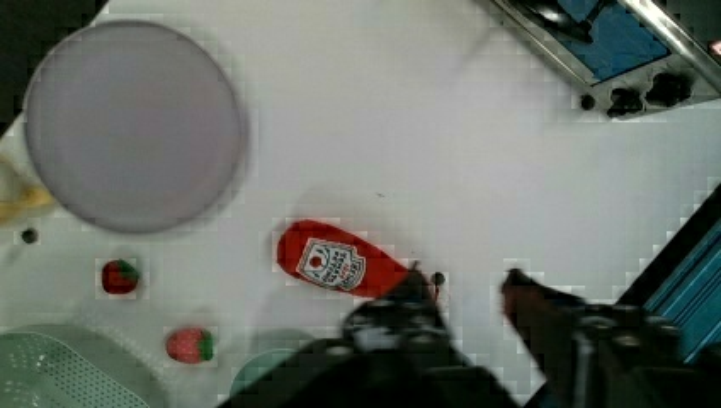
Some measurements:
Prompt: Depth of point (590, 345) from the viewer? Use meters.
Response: 0.124 m

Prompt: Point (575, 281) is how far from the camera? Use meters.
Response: 0.510 m

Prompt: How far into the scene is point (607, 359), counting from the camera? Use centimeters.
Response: 11.8 cm

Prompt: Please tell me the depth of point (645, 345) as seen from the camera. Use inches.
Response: 4.4 in

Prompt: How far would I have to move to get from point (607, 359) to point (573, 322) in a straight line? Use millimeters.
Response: 18 mm

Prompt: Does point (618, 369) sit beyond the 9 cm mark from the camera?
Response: yes

